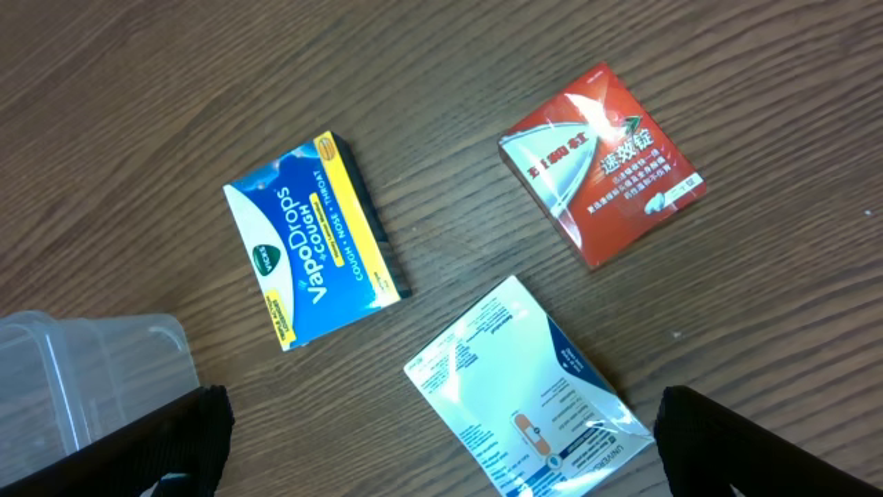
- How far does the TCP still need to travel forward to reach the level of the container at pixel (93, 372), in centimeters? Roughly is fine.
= 10
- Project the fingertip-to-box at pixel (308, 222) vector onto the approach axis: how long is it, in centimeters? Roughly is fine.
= 18
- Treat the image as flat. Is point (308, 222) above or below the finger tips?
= above
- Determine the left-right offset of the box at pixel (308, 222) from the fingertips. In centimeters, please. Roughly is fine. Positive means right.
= -8
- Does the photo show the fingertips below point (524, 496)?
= no
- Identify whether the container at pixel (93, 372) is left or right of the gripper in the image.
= left
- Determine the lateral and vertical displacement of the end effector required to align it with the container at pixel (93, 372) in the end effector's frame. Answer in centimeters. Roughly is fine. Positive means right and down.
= (-17, 8)
